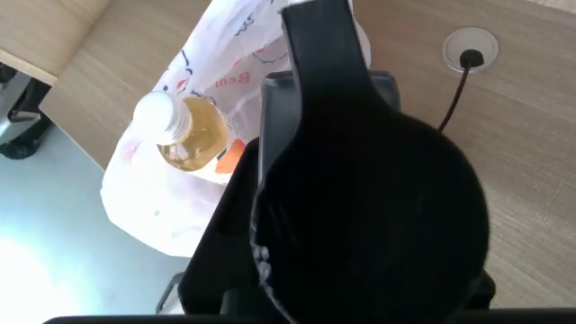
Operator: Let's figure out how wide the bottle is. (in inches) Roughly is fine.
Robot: 3 inches
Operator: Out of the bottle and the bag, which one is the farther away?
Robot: the bag
